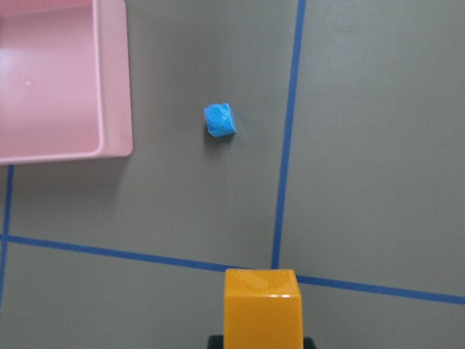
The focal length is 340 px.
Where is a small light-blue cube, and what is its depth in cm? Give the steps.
Pixel: (219, 114)
Edges: (206, 122), (233, 116)
Apparent size = sqrt((233 - 206)^2 + (122 - 116)^2) = 28 px
Real size: about 3.3 cm
Depth = focal length * real size / apparent size = 340 * 3.3 / 28 = 40.1 cm
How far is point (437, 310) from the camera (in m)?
0.411
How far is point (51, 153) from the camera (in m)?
0.484
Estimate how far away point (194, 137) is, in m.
0.458
